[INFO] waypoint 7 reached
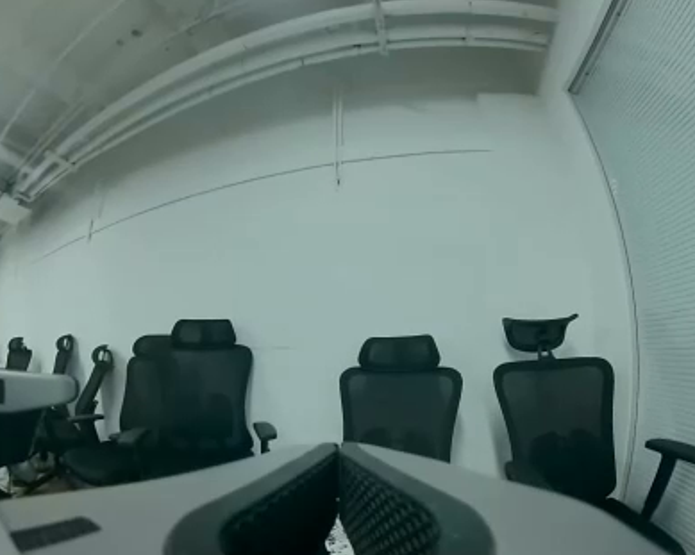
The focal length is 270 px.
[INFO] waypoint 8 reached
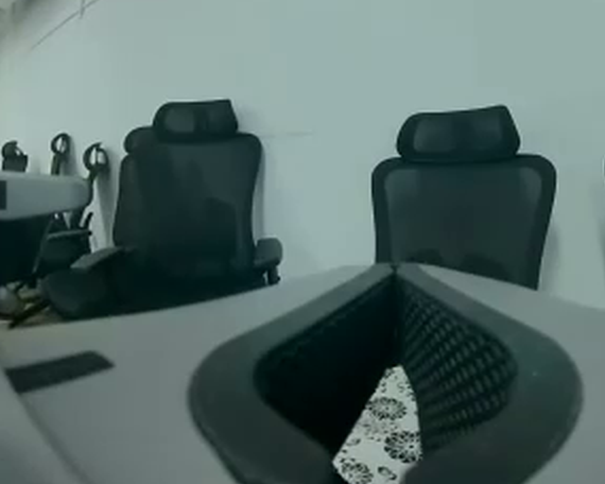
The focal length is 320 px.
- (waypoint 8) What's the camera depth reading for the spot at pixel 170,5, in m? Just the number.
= 1.41
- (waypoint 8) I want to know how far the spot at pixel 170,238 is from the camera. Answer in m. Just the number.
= 1.34
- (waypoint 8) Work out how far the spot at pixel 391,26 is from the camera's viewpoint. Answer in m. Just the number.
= 0.87
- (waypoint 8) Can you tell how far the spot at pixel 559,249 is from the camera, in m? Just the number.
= 0.83
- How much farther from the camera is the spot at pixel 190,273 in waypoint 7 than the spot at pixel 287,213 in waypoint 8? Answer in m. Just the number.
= 0.27
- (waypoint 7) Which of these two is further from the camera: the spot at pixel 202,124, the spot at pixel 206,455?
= spot at pixel 202,124
